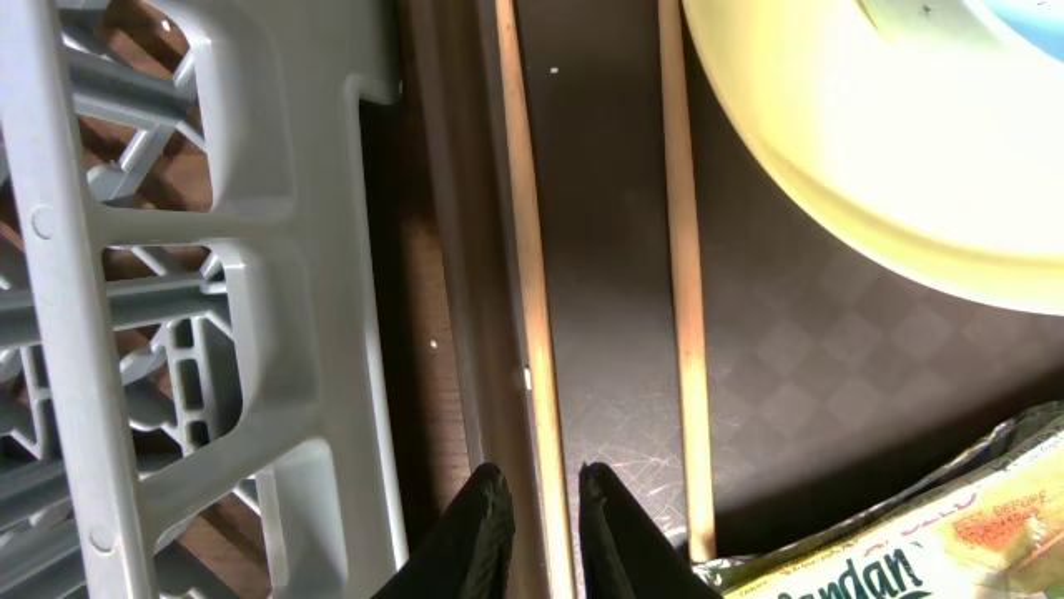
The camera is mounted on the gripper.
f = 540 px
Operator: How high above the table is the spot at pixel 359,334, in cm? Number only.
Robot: 3.5
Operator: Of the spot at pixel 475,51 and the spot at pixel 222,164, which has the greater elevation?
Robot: spot at pixel 222,164
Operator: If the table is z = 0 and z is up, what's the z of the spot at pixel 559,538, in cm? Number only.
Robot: 0.0
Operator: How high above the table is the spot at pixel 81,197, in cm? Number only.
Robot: 9.3
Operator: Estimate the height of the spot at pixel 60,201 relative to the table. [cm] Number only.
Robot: 9.4
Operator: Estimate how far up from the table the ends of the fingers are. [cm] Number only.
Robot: 6.1
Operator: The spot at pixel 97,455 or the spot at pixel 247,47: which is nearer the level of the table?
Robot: spot at pixel 247,47
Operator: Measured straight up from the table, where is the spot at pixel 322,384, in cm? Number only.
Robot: 4.9
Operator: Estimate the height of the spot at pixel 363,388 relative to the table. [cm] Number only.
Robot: 3.6
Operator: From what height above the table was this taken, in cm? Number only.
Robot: 15.1
